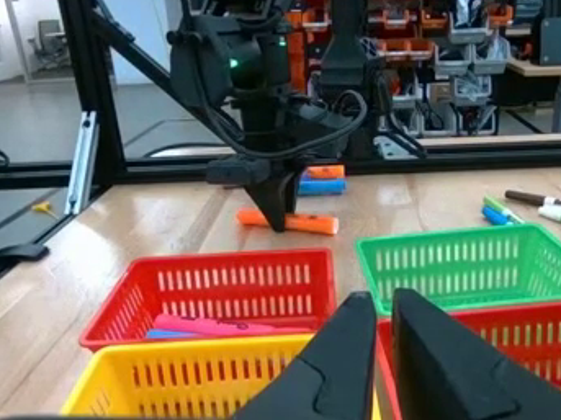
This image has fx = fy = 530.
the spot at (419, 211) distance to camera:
61.2 cm.
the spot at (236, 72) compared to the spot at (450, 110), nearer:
The spot at (236, 72).
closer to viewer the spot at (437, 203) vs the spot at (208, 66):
The spot at (208, 66).
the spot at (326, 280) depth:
40.6 cm.
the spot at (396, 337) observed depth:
9.6 cm.
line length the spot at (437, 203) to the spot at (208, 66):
31.9 cm.
